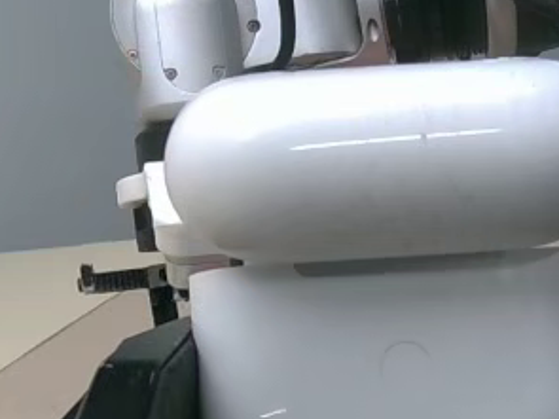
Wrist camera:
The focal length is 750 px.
Operator: Tell me how far into the scene the point at (487, 279) sits, measured from the camera. In centimeters, please.
Robot: 8.6 centimetres.
Operator: At what distance from the camera does the point at (412, 291) appear (centimeters)?
Robot: 8.7 centimetres.
Operator: Which is at a greater distance from the camera, the point at (512, 351) or the point at (158, 285)?
Robot: The point at (158, 285).
Operator: Which is further off, the point at (222, 342) or the point at (455, 29)?
Robot: The point at (455, 29).
Operator: Camera distance of the point at (298, 395) (centimeters)?
Robot: 8.5 centimetres.
Operator: Give an estimate of the distance between the point at (298, 395) and the point at (487, 279). In centimeters, please.
Robot: 2.6 centimetres.
